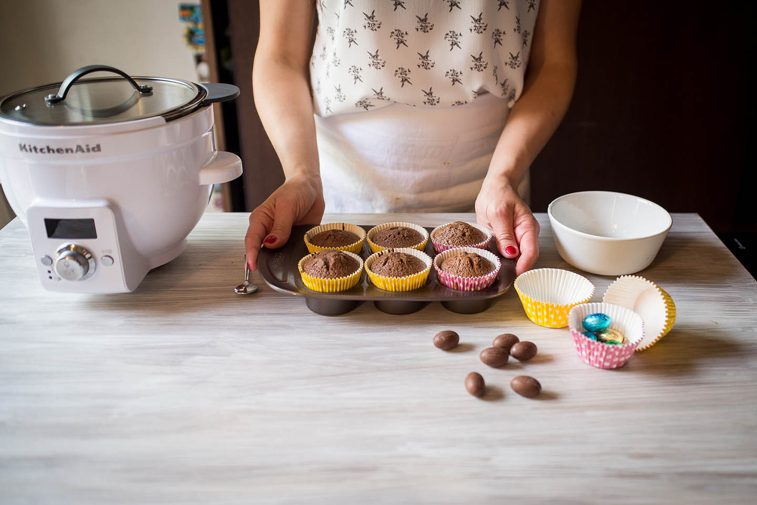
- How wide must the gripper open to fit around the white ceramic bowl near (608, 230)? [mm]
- 136 mm.
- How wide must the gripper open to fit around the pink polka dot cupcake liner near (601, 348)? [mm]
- 71 mm.
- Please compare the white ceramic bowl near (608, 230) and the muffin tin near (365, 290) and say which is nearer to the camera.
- The muffin tin.
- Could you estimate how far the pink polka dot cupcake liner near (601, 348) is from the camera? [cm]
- 77.5 cm.
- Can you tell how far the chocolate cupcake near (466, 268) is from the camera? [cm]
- 86.8 cm.
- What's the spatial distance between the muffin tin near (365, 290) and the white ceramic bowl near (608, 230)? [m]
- 0.339 m.
